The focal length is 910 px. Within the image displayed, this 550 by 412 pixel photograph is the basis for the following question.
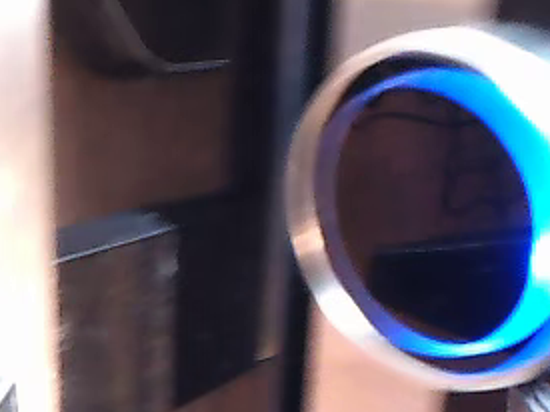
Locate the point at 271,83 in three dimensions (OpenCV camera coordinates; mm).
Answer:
(-1, -22, 162)

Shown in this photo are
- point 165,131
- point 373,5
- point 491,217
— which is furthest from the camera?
point 165,131

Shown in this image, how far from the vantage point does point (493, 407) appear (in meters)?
0.14

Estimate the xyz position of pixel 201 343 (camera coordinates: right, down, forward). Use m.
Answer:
(-0.016, 0.029, 0.190)

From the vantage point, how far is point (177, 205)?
18.4 centimetres

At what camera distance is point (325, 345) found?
164 mm

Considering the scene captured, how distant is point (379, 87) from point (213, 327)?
0.08m

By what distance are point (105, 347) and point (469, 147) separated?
93mm

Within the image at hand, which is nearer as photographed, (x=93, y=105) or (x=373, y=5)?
(x=373, y=5)

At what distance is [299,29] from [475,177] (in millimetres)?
49

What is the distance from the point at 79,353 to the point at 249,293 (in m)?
0.04

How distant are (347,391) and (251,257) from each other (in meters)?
0.03

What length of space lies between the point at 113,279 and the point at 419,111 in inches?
3.17

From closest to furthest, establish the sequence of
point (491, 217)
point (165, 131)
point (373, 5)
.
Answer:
point (491, 217) → point (373, 5) → point (165, 131)

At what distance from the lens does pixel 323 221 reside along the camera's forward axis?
0.14 m

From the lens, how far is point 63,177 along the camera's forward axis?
0.667 ft

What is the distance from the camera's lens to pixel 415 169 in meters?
0.13

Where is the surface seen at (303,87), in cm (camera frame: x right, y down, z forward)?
(0.5, -2.1, 15.8)

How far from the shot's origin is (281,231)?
16.9 cm

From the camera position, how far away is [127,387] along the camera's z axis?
0.19 m

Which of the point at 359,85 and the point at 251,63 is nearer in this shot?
the point at 359,85

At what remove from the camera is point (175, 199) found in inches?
7.26

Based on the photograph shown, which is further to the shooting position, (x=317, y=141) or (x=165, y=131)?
(x=165, y=131)
